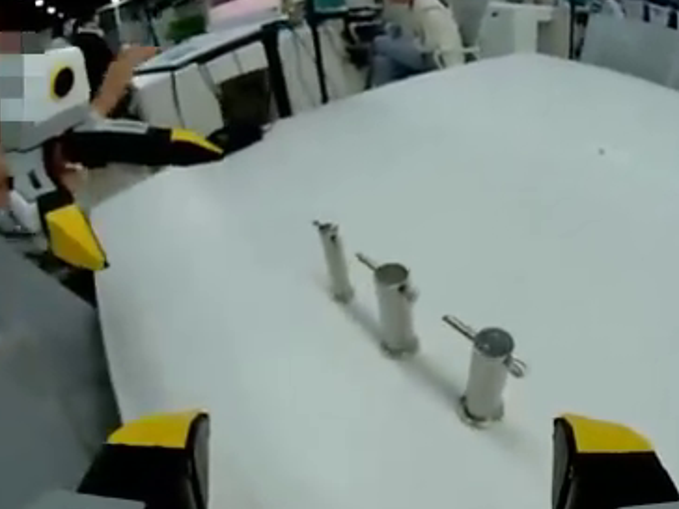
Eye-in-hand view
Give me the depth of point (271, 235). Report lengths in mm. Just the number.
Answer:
384
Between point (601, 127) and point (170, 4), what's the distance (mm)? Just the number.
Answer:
5350
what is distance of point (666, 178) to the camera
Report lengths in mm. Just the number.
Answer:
356
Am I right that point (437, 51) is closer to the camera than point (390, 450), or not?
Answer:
No.
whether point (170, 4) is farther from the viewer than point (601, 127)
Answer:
Yes.
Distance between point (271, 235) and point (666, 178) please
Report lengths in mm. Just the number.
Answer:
473
